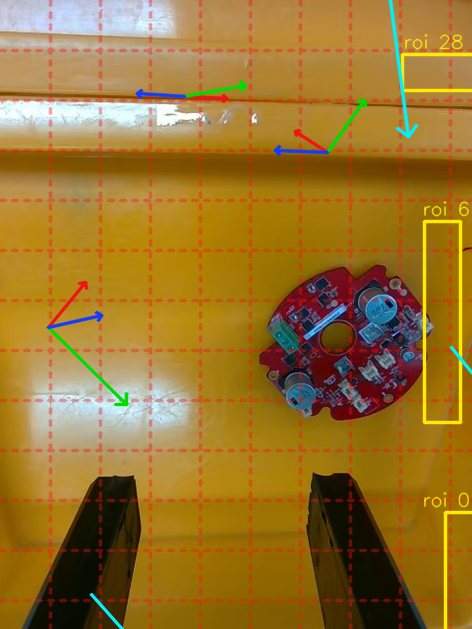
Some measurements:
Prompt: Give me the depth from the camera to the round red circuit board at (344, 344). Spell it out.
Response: Twenty-two centimetres.

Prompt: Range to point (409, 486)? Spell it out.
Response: Twenty-eight centimetres.

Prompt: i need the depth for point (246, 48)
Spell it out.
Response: Eleven centimetres.

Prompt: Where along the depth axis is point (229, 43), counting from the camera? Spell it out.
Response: Eleven centimetres.

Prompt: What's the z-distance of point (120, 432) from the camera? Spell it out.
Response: Twenty-four centimetres.

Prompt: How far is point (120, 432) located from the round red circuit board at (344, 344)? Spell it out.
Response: Fifteen centimetres.

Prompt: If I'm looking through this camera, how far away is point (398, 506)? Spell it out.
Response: Twenty-nine centimetres.

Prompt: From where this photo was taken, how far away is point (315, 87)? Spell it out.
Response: Twelve centimetres.

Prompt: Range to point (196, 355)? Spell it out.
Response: Twenty-two centimetres.

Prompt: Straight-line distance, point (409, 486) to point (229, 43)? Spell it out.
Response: Thirty centimetres.

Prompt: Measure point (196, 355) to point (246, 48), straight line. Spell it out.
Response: Fifteen centimetres.

